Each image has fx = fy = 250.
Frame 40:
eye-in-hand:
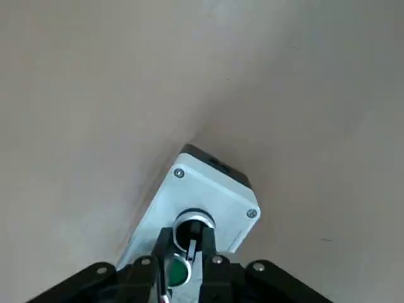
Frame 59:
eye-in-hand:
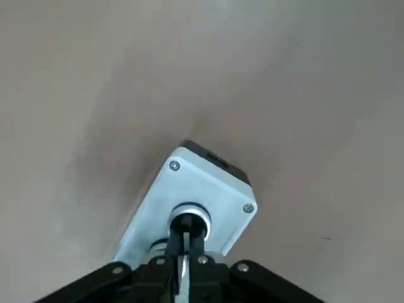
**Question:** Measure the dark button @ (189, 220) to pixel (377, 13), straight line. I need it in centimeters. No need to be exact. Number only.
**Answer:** 22

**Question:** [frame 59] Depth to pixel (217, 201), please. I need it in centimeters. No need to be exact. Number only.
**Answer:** 16

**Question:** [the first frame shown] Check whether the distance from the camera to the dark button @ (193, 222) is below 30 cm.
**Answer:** Yes.

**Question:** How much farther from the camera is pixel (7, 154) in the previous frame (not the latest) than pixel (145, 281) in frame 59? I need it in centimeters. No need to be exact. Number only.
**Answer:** 14

